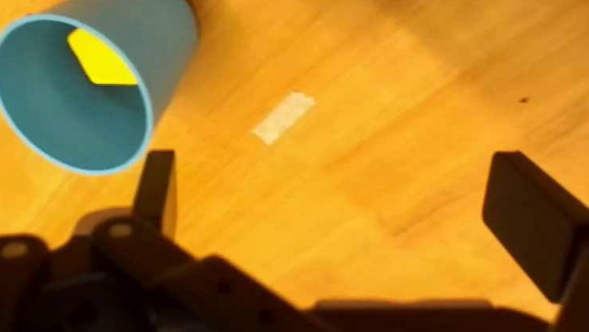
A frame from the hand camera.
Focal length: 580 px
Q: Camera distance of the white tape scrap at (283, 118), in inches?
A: 12.7
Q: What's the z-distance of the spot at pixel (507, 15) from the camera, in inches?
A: 10.5
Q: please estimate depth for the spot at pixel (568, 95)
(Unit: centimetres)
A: 28.3
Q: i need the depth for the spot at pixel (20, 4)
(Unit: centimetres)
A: 31.6
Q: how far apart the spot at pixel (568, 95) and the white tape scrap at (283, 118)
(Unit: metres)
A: 0.139
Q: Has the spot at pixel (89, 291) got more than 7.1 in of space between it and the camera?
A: no
